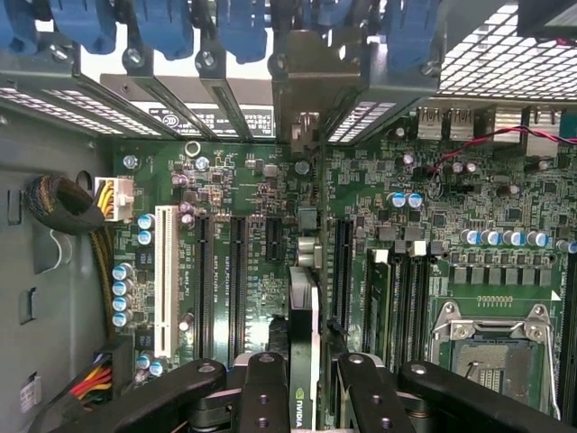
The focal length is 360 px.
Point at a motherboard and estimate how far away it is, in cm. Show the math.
Position in the image: (439, 266)
Edges: (115, 242), (567, 277)
Size in pixels = sqrt((567 - 115)^2 + (277 - 242)^2) = 453 px
Physical size: about 27.4 cm
Depth = focal length * physical size / size in pixels = 360 * 27.4 / 453 = 21.8 cm
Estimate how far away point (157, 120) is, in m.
0.159
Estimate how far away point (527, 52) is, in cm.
12.0
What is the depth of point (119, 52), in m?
0.097
